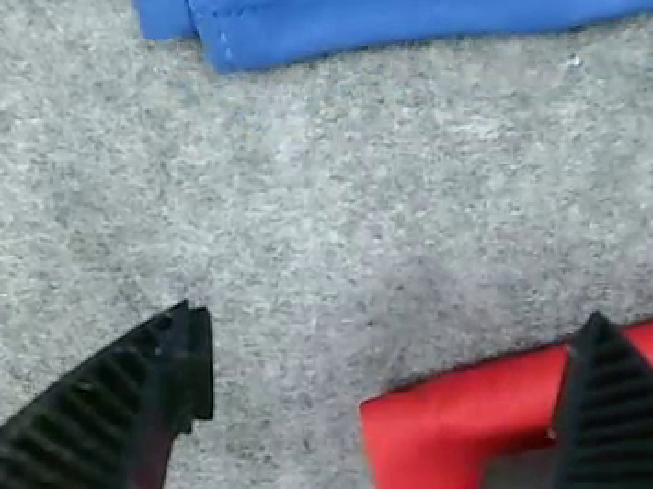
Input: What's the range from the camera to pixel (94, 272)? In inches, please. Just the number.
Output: 7.5
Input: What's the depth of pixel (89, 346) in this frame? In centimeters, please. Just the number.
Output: 20.2
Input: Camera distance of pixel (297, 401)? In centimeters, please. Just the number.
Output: 20.8
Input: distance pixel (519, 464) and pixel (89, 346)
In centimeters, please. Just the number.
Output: 10.4
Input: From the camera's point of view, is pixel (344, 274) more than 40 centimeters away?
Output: no
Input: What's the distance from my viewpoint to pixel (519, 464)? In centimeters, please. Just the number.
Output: 16.0
